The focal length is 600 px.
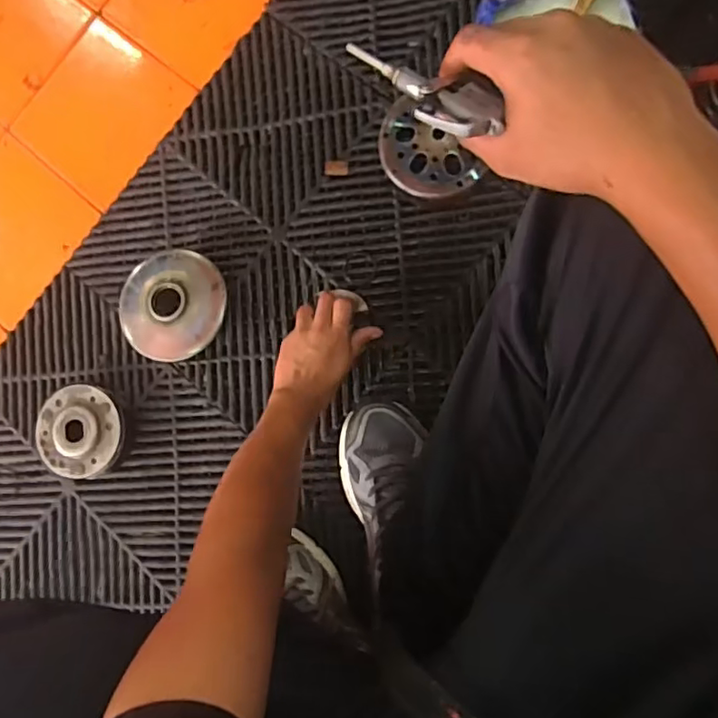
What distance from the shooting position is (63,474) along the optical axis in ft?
2.25

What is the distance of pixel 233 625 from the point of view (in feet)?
1.09

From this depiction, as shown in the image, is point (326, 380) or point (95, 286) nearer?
point (326, 380)

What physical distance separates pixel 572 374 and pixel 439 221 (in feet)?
1.26

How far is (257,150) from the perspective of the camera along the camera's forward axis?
0.73m

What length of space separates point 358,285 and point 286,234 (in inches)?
4.25

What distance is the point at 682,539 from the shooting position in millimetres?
334

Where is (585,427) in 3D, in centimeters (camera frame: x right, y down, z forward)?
(12.6, 3.9, 35.4)

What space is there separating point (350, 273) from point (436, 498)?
1.023ft

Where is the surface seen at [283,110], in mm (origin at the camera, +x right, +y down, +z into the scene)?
(-95, -305, 729)

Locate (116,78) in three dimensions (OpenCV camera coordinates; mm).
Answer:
(-311, -358, 739)

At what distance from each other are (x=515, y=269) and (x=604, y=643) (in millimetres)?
215

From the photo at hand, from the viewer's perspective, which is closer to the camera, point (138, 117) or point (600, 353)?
point (600, 353)

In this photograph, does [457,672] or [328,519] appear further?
[328,519]

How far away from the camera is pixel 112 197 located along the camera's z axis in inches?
29.11

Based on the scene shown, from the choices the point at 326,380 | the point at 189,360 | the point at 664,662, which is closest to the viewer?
the point at 664,662

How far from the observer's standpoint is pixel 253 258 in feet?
2.33

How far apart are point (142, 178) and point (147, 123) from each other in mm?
68

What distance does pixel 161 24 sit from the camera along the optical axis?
29.53 inches

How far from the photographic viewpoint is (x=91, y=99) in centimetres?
74.2

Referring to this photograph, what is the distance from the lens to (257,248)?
2.342 feet

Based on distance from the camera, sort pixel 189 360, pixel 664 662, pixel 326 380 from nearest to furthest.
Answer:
pixel 664 662, pixel 326 380, pixel 189 360

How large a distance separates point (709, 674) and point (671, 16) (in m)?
0.75
